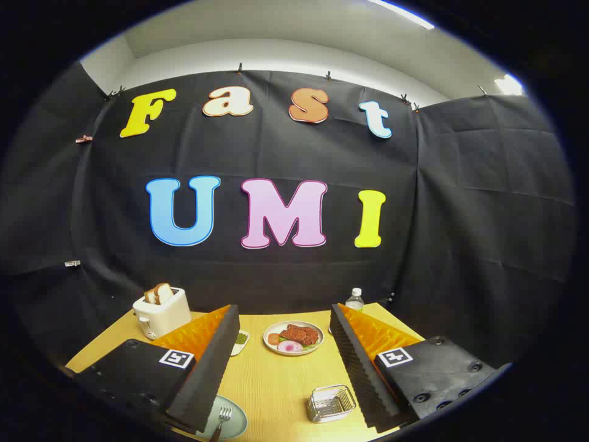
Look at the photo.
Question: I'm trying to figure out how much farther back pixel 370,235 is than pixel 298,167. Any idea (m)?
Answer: 0.125

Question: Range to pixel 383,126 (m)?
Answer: 0.914

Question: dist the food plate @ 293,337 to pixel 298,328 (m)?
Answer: 0.060

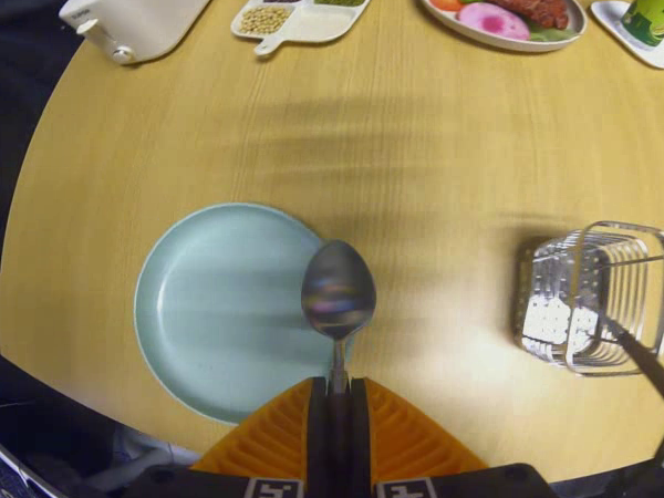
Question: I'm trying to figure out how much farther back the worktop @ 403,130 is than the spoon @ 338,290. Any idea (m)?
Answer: 0.156

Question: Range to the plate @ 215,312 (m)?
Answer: 0.314

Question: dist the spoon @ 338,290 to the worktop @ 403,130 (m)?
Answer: 0.223

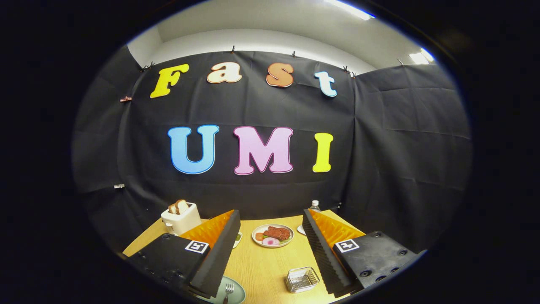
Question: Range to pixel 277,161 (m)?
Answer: 0.846

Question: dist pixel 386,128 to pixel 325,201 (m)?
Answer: 0.820

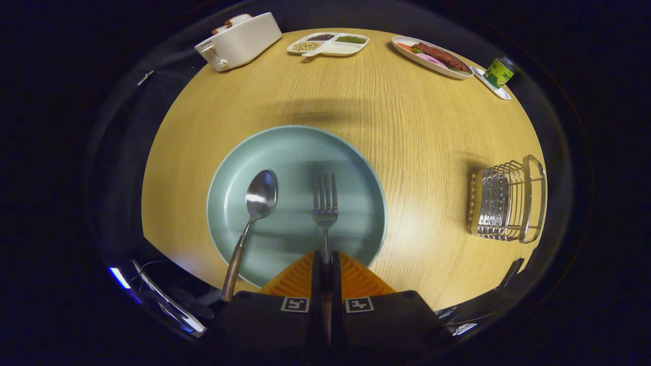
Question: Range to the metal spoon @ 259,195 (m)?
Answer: 0.186

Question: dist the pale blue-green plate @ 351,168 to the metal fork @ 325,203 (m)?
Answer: 0.052

